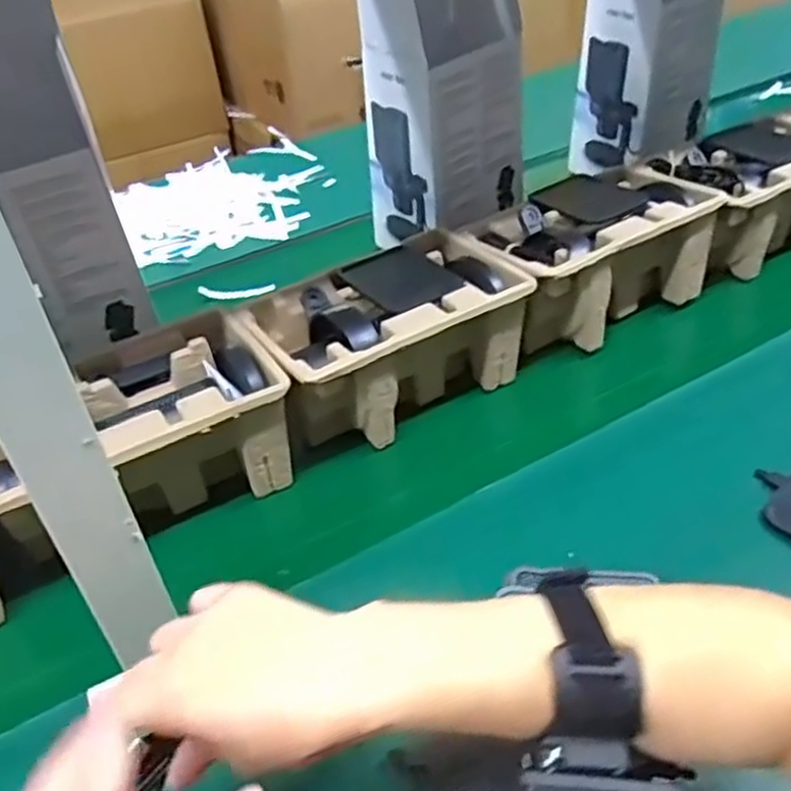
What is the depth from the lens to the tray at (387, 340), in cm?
66.8
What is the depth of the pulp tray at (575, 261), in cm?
75.1
